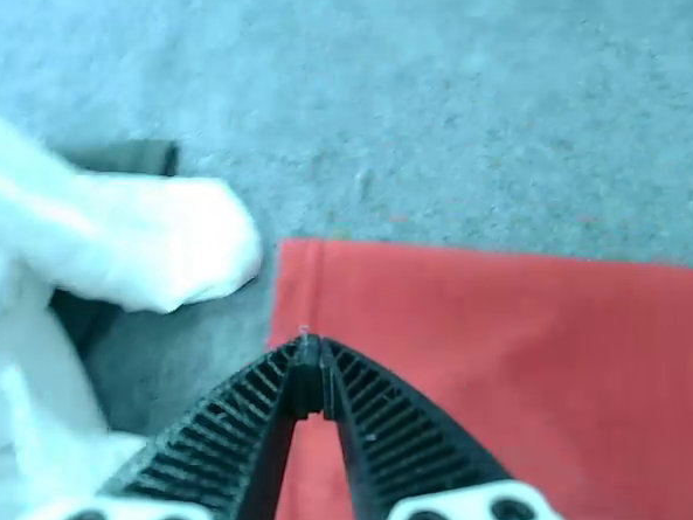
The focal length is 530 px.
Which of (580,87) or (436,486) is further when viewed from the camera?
(580,87)

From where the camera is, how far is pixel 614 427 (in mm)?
225

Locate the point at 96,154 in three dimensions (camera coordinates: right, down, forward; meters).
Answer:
(-0.116, -0.049, 0.245)

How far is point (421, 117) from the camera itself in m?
0.26

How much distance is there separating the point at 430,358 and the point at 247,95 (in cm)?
15.4

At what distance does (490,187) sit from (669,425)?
0.417 ft

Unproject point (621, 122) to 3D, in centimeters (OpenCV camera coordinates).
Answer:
(13.7, -6.9, 26.9)

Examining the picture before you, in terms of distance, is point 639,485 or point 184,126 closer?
point 639,485

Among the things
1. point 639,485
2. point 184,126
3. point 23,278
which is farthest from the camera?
point 184,126

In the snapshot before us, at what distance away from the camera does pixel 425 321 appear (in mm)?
234

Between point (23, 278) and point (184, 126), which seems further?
point (184, 126)

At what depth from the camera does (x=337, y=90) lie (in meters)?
0.27

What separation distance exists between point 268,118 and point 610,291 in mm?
179

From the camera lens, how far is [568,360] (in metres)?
0.23

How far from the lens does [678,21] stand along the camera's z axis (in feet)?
0.95

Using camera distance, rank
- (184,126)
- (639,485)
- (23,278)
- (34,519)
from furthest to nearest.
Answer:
(184,126) > (639,485) > (23,278) > (34,519)

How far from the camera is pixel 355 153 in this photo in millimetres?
257

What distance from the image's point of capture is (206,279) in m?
0.22

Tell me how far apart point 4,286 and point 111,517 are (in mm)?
132

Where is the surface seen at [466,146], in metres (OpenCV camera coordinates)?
(0.059, -0.055, 0.261)

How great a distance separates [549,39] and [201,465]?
0.914ft

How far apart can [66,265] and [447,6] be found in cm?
22.7

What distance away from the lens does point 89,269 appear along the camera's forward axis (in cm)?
19.7
